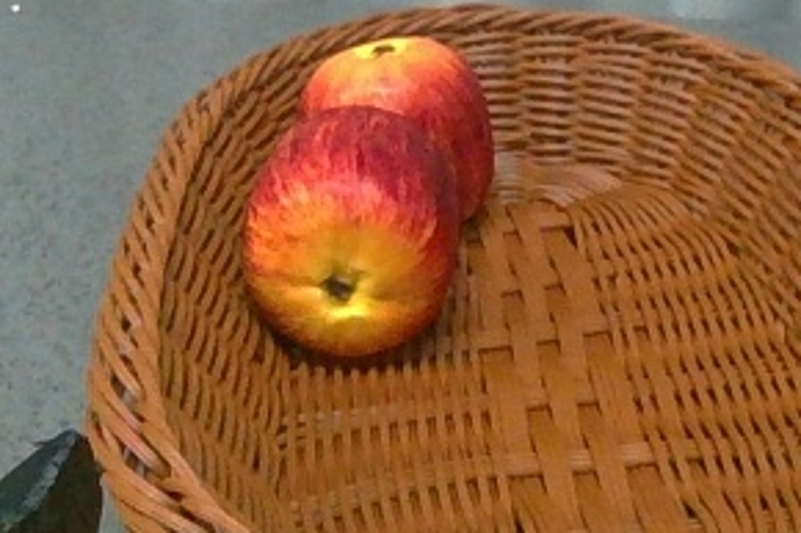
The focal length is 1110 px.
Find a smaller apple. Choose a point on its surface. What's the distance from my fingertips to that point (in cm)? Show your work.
Where the fingertips would meet: pixel (540, 450), depth ~ 10.2 cm
Smaller apple: pixel (410, 75), depth ~ 37.4 cm
Ahead = object depth - fingertip depth = 37.4 - 10.2 = 27.2 cm
Right of the fingertips ~ -2.0 cm
Down from the fingertips ~ -6.9 cm
Distance = sqrt(ahead**2 + right**2 + down**2) = sqrt(27.2**2 + (-2.0)**2 + (-6.9)**2) = 28.1 cm
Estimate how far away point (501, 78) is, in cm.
45.9
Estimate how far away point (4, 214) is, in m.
0.436
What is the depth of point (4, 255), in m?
0.409
